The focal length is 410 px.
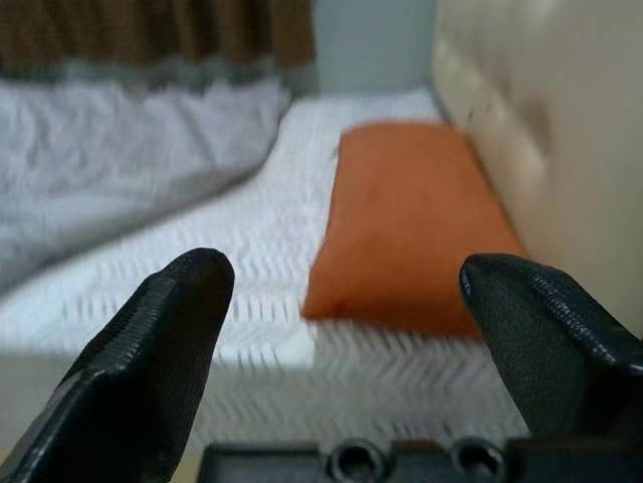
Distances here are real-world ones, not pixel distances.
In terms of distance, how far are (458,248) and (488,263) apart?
0.336 metres

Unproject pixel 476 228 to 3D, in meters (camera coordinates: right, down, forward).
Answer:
(0.166, -0.010, 0.440)

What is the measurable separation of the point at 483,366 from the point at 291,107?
2.966 feet

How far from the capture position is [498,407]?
1.568ft

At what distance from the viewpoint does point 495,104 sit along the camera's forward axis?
1.950ft

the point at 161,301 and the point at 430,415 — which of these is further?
the point at 430,415

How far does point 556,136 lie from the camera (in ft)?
1.339

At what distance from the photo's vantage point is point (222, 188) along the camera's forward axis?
753mm

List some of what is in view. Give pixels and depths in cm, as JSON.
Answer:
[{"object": "orange pillow", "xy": [413, 221], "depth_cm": 44.4}]

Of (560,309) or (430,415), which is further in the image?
(430,415)

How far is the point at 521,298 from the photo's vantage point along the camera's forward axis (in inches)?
3.03

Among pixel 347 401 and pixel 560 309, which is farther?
pixel 347 401

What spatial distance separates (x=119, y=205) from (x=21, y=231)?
13.0 centimetres

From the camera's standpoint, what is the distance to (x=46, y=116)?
1085mm

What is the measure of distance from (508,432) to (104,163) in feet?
2.813

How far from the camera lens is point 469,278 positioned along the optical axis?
102mm

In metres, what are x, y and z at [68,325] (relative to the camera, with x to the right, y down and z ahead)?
(-0.312, 0.107, 0.503)

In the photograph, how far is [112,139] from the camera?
3.126ft
